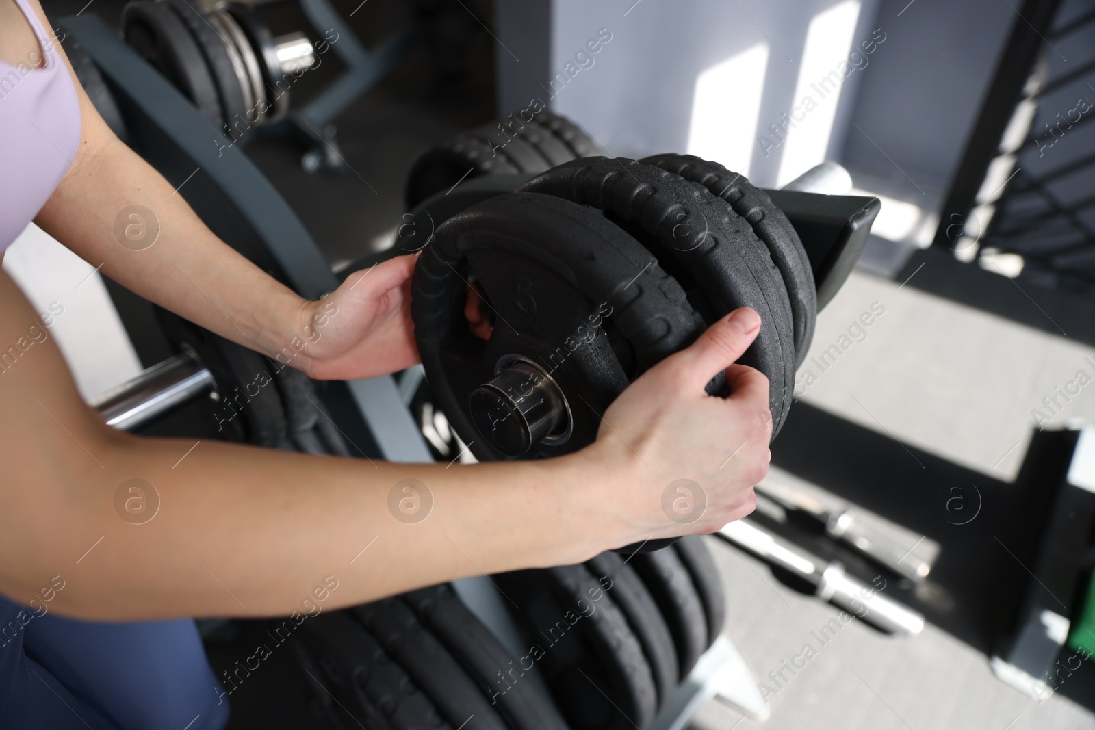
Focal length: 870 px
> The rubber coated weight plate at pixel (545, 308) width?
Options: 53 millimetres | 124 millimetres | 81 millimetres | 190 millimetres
190 millimetres
